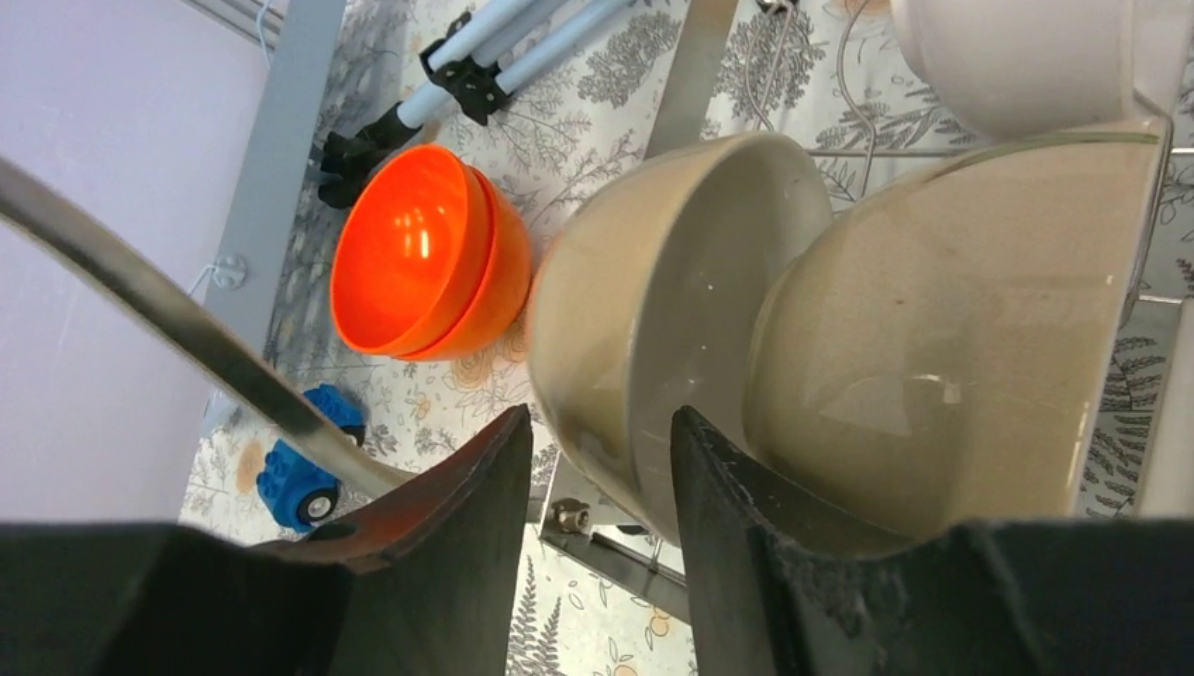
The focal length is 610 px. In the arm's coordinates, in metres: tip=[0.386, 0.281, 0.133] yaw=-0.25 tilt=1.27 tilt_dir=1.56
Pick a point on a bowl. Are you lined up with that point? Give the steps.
Bowl: at (635, 313)
Spot straight below the gripper: (599, 419)
Gap right in the picture ≈ 0.024 m
Gap up in the picture ≈ 0.016 m
Picture right, in the arm's axes = (cos(yaw), sin(yaw)) = (cos(-0.25), sin(-0.25)) = (0.969, -0.247)
Picture up, in the arm's axes = (-sin(yaw), cos(yaw)) = (0.247, 0.969)
Move = gap right · picture right + gap up · picture up = 0.024 · (0.969, -0.247) + 0.016 · (0.247, 0.969) = (0.027, 0.010) m
New position = tip + move = (0.386, 0.281) + (0.027, 0.010) = (0.413, 0.291) m
Distance to move = √(0.027² + 0.010²) = 0.029 m
Lined up (within 0.02 m)? 0.029 ≥ 0.02, so no
